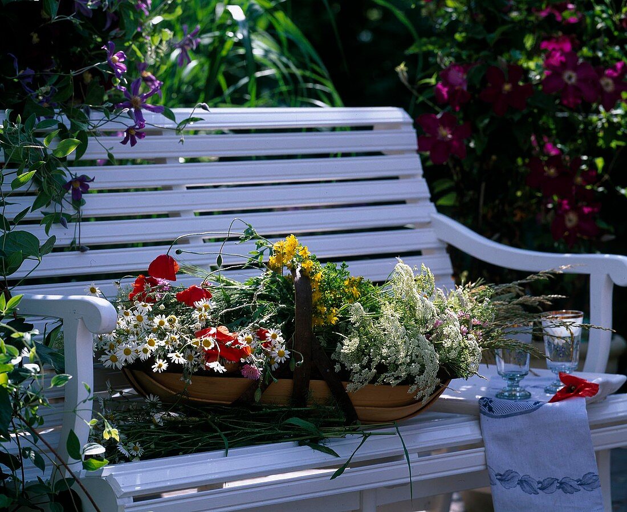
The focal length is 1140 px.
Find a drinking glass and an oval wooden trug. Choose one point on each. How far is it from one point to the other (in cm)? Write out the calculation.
Drinking glass: pixel (562, 343), depth: about 201.1 cm
Oval wooden trug: pixel (281, 392), depth: about 178.9 cm
Difference across the image: about 49.1 cm
Depth difference = 201.1 - 178.9 = 22.2 cm
Straight-line distance = sqrt(difference across the image^2 + depth difference^2) = sqrt(49.1^2 + 22.2^2) = 53.9 cm
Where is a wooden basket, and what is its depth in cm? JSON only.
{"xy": [288, 387], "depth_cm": 178.2}
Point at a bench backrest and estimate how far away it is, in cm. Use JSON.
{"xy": [256, 186], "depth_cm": 238.8}
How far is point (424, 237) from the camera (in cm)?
244.5
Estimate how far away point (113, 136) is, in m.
2.202
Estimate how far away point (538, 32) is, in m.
2.797
